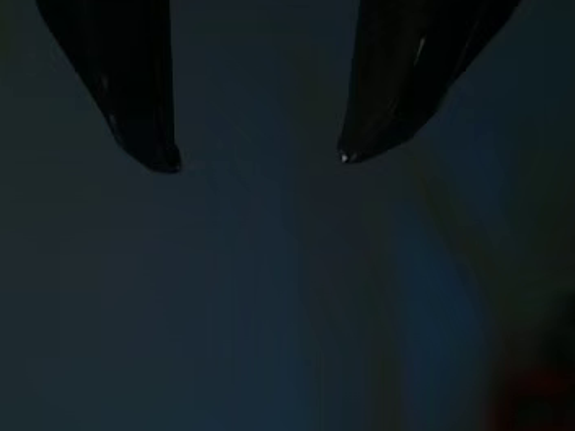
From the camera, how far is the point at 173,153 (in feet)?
0.353

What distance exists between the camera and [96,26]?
0.073 m

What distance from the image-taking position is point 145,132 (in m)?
0.094

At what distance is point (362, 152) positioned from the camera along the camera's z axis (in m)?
0.109

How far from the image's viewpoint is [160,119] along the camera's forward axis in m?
0.094

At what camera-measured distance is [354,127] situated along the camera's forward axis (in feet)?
0.363

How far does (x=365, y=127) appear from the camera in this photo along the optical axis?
0.105 m
